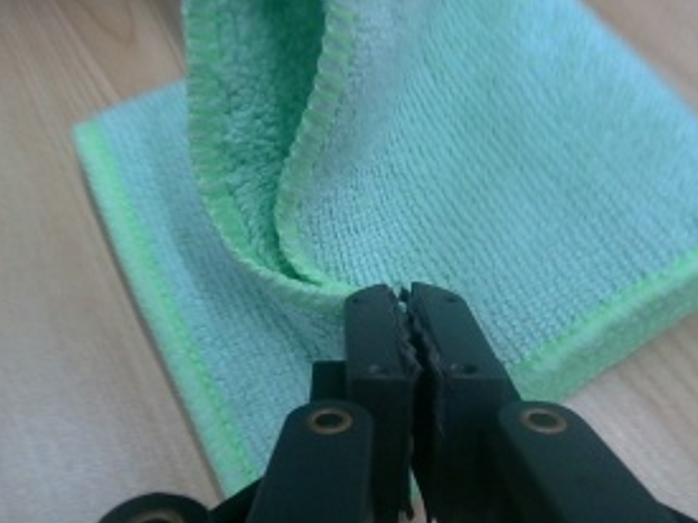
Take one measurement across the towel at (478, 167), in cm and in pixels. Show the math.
Physical span ≈ 14.2 cm
Edge pixels: (124, 267), (688, 109)
Apparent span = √((688 − 124)² + (267 − 109)²) = 586 px
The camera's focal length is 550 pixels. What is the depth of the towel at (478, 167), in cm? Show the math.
Depth = focal length × physical span / apparent span = 550 × 14.2 / 586 = 13.3 cm
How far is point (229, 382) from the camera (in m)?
0.113
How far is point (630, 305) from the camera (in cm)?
10.5
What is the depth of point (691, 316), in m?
0.120
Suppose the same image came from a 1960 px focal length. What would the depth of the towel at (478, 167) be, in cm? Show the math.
Depth = focal length × physical span / apparent span = 1960 × 14.2 / 586 = 47.5 cm
